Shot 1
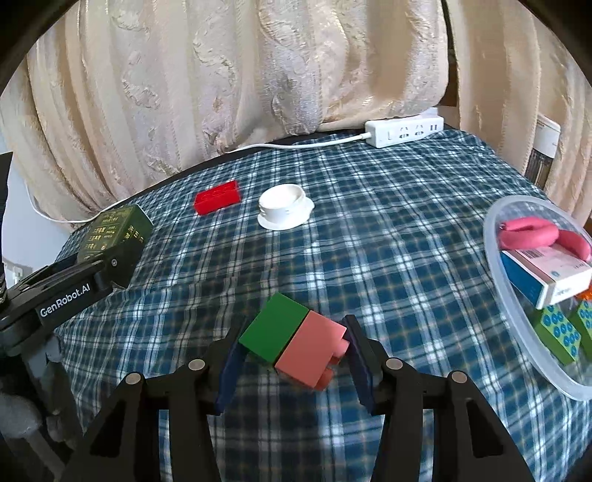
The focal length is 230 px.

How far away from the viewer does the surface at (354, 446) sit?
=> About 9.8 centimeters.
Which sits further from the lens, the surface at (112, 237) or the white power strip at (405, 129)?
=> The white power strip at (405, 129).
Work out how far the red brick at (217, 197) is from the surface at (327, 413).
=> About 27.2 centimeters.
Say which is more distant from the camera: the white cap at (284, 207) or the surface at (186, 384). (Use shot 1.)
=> The white cap at (284, 207).
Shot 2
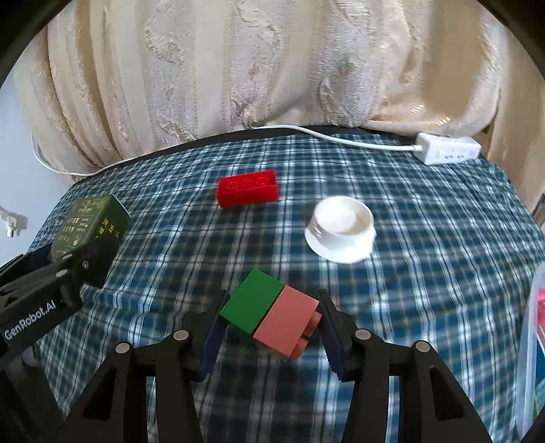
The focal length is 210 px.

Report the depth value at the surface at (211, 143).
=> About 35.8 centimeters.
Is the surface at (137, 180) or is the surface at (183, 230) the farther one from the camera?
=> The surface at (137, 180).
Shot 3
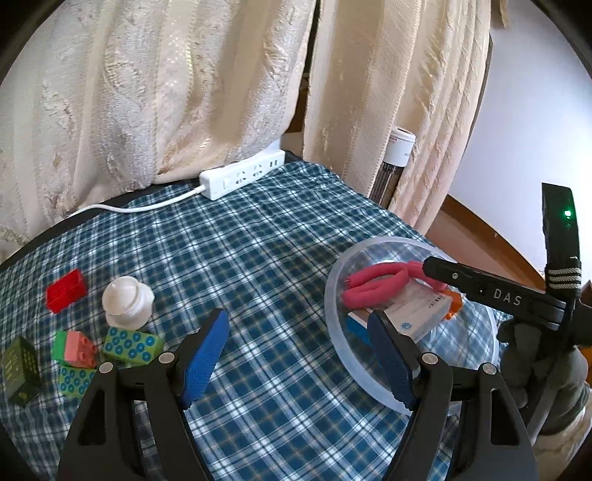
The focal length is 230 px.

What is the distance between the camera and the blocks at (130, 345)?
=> About 15.2 centimeters.
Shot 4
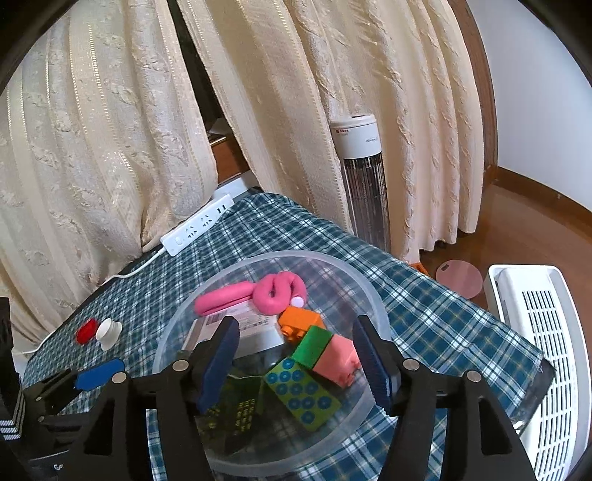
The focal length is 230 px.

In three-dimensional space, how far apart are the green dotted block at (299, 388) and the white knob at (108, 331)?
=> About 34.6 centimeters.
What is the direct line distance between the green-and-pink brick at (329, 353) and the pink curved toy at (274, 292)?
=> About 7.9 centimeters.
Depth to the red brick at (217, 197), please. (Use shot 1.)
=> About 28.2 centimeters.
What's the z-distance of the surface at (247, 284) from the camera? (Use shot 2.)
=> About 10.4 centimeters.
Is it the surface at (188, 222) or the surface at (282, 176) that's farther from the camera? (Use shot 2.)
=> The surface at (282, 176).
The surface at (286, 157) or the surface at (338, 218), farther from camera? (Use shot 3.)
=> The surface at (286, 157).
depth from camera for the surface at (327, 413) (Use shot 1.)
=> About 11.7 centimeters.
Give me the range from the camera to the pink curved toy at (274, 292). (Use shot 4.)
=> About 20.3 centimeters.
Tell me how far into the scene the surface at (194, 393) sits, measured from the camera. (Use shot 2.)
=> About 10.5 centimeters.
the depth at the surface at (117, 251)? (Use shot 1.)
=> About 12.5 centimeters.
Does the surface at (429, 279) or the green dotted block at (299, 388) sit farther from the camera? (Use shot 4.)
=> The surface at (429, 279).
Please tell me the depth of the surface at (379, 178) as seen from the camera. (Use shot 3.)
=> About 59.7 centimeters.
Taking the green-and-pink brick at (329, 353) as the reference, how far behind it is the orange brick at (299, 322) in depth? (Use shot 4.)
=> About 3.1 centimeters.
